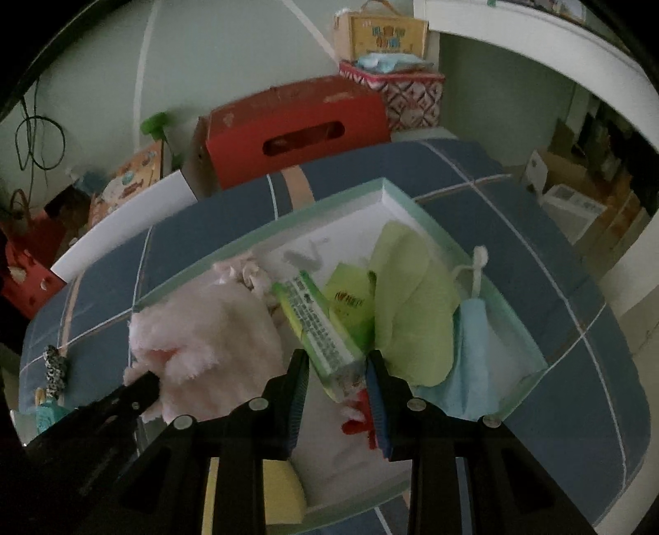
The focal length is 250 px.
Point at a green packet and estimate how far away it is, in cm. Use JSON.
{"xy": [337, 359], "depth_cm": 11.0}
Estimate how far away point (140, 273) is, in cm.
26.3
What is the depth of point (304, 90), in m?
0.42
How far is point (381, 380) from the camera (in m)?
0.09
